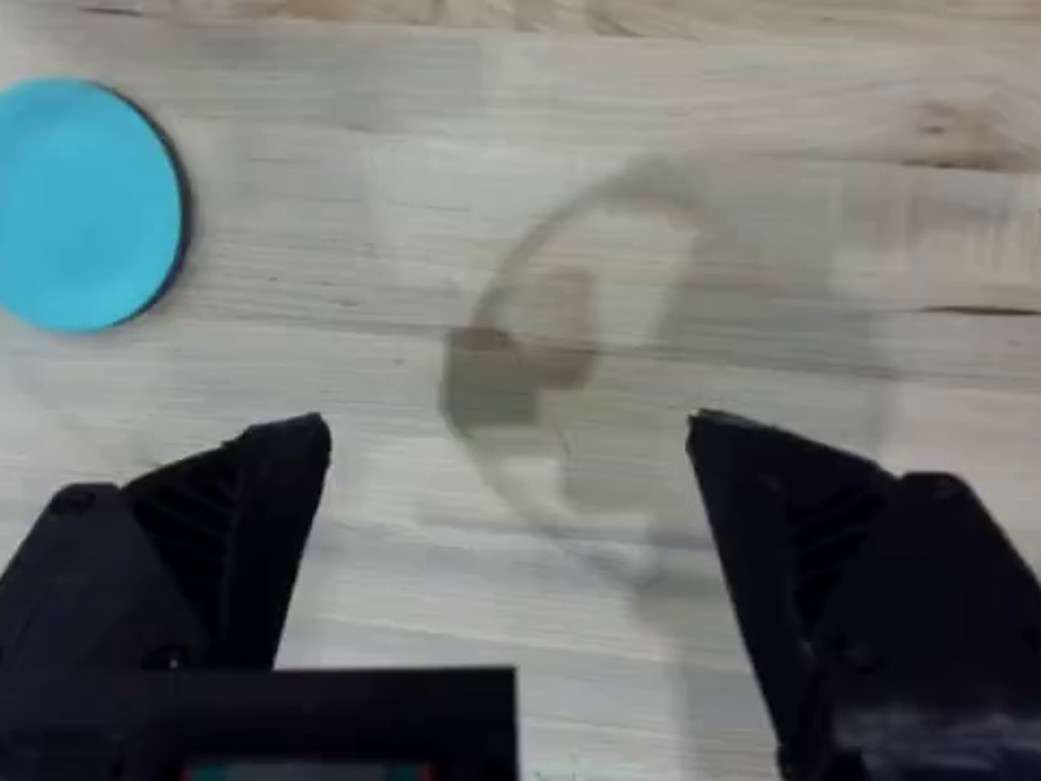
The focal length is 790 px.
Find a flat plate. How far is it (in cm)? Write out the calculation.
Pixel: (66, 205)
Edges: (68, 79), (68, 330)
Size in the image = 330 - 79 = 251 px
Physical size ≈ 11.5 cm
Depth = focal length × physical size / size in the image = 790 × 11.5 / 251 = 36.2 cm
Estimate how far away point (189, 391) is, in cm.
38.3
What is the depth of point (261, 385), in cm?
37.8
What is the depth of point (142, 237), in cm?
36.6
